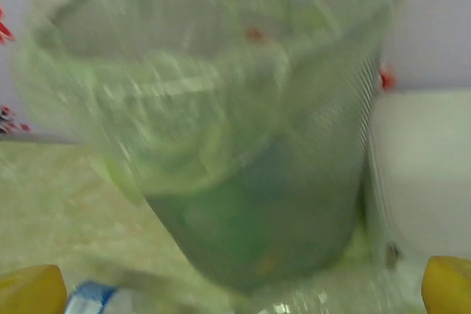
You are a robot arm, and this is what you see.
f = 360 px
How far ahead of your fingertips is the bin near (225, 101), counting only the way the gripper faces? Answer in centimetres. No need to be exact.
9 cm
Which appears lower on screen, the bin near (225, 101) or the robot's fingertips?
the robot's fingertips
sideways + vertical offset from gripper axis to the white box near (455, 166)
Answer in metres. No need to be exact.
right 0.20 m / down 0.09 m
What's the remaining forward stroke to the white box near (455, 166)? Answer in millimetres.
224 mm
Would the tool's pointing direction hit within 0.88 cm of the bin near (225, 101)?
no
